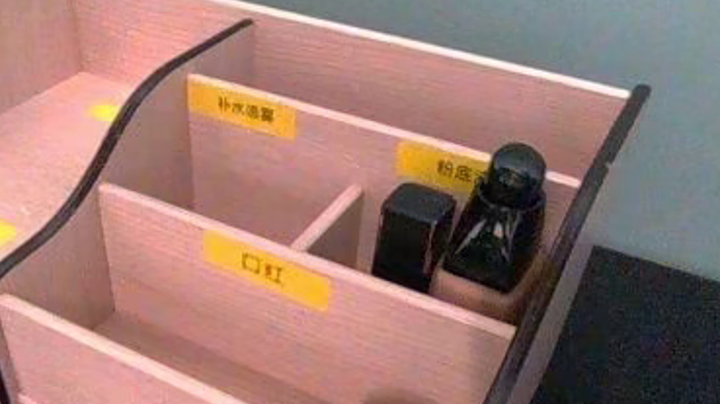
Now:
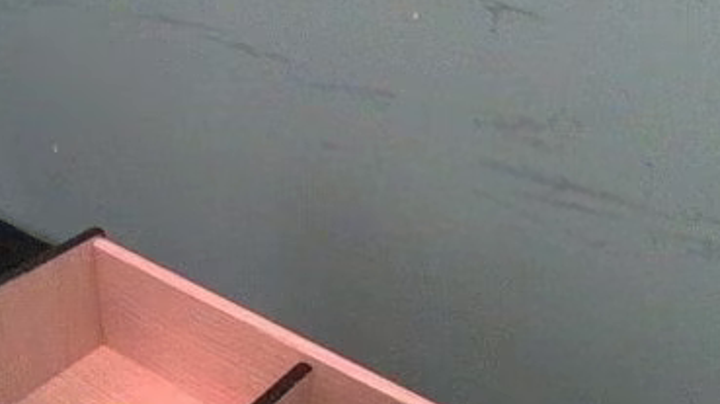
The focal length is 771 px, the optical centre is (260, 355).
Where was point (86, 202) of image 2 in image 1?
hidden
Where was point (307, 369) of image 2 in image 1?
[250, 22]
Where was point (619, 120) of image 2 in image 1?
out of view
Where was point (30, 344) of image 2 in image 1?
[25, 51]
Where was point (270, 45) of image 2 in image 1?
out of view
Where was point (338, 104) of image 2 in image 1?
out of view
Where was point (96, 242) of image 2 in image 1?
out of view
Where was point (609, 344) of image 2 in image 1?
[491, 37]
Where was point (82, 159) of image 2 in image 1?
out of view
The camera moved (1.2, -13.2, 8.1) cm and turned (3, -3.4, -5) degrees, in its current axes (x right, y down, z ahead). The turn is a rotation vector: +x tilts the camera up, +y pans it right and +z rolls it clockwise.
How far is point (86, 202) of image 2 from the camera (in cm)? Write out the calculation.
Same point in image 1: hidden, so can't triangulate
Estimated depth ≈ 50.5 cm
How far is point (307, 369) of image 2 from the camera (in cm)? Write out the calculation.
Same point in image 1: (250, 22)
Lens distortion: small
Without the rotation = (250, 22) rotated by (-3, 3.4, 5) degrees = (322, 71)
Shift in y = 71 − 369 = -298 px
Pixels from centre = 71 − 355 = -284 px
Depth = (focal length × move down − pixels from centre × move ahead) ÷ shift = (771 × (-13.2) − (-284) × 8.1) ÷ (-298) = (-10177.2 − (-2300.4)) ÷ (-298) = -7876.8 ÷ (-298) = 26.4 cm
